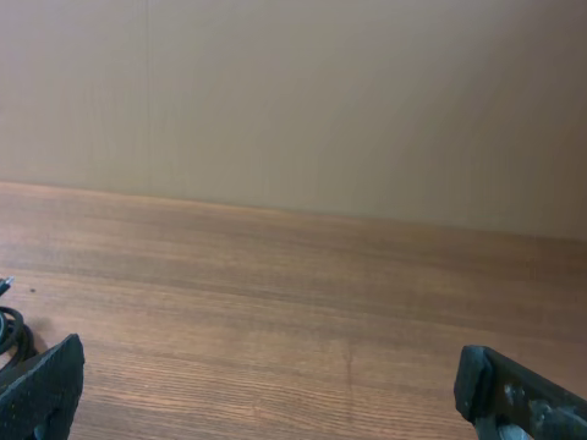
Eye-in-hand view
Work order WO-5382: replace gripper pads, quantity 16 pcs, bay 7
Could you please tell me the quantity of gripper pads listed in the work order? 16 pcs
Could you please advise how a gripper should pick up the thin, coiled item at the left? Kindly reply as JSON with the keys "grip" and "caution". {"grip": "Close gently around the coiled part", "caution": "Avoid pulling sharply or snagging it, as it may be attached to something out of view"}
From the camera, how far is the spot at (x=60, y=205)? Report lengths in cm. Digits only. 56.7
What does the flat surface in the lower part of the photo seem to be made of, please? It seems to be made of wood, or something with a wood-grain finish.
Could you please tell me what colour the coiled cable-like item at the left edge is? Black or very dark
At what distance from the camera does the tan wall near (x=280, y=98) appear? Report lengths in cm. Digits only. 57.0
